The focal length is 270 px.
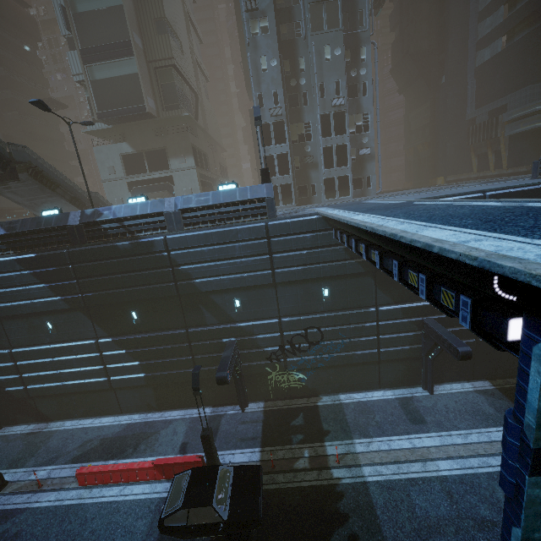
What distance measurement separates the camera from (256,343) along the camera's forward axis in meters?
17.3

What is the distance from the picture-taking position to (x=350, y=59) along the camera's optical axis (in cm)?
2667

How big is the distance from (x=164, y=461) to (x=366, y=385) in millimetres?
12760

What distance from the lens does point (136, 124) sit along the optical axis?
32.2m

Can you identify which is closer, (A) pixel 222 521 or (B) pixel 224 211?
(A) pixel 222 521

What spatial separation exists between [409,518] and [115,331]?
18066 millimetres

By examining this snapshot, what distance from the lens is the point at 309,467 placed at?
44.4 ft

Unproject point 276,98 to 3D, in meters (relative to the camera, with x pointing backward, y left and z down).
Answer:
(-26.42, -0.62, -16.80)

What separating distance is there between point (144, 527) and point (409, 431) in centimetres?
1370

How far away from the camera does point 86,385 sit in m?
18.4

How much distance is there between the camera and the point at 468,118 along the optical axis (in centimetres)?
3484

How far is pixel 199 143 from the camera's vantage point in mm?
36219

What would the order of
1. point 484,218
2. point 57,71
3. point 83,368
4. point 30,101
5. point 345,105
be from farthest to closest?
point 57,71 → point 345,105 → point 83,368 → point 30,101 → point 484,218

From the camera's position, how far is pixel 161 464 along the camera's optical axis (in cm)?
1385

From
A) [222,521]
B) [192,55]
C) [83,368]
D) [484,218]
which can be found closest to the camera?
[484,218]

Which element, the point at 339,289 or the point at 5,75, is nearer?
the point at 339,289

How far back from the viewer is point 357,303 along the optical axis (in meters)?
16.6

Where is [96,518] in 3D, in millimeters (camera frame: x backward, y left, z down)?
(-12578, 8078, 11536)

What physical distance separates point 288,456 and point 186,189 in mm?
30167

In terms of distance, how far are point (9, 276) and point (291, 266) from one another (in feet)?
56.5

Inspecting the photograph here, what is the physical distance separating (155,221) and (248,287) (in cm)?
686

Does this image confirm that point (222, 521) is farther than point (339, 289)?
No

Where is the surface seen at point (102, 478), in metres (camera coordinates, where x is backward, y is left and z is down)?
(-14.12, 8.76, 10.84)
